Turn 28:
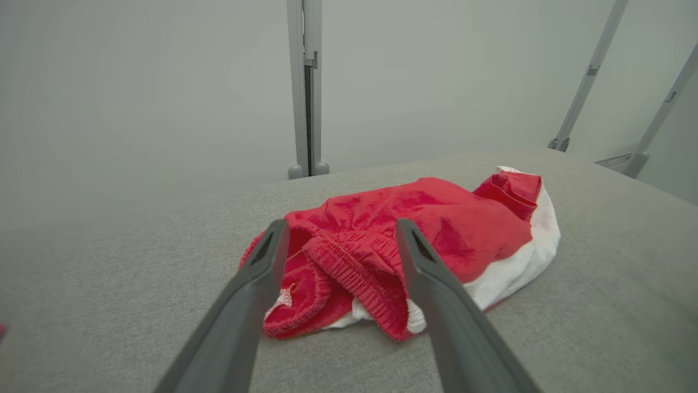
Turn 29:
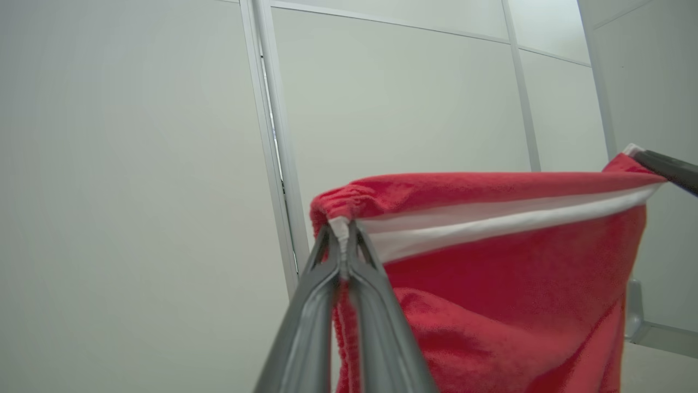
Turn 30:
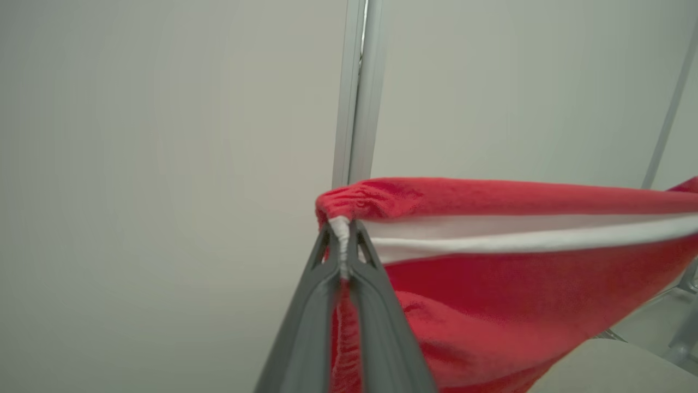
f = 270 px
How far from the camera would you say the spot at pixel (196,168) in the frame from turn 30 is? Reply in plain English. Roughly 38.8 cm from the viewpoint.
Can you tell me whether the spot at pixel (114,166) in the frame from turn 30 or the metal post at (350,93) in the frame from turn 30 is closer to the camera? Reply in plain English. Pretty sure it's the spot at pixel (114,166) in the frame from turn 30.
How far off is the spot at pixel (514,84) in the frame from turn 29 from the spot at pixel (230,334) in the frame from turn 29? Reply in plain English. Best guess: 134.0 cm.
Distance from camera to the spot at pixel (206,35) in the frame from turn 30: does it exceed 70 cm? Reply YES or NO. NO.
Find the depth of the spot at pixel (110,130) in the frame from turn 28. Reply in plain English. It's 51.6 cm away.
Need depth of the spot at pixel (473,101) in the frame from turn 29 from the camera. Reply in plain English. 97.6 cm or so.
